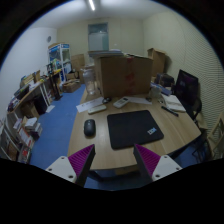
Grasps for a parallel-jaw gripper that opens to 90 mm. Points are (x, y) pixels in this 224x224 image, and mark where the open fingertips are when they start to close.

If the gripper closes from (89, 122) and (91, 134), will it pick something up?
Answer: No

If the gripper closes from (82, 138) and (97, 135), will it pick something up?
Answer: No

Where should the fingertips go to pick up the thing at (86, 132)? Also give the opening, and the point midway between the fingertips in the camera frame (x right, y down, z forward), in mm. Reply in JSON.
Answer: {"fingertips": [[82, 128], [97, 127]], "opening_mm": 77, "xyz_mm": [-109, 82, 418]}

